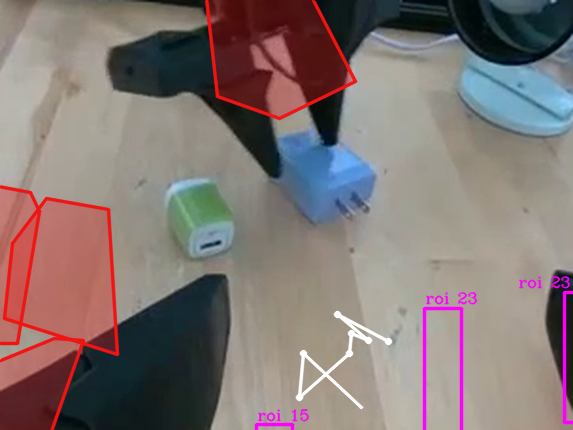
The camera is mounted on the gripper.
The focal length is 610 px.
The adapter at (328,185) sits 35.4 centimetres from the camera.
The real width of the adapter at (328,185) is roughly 5.3 centimetres.
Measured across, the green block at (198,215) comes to 3.6 centimetres.
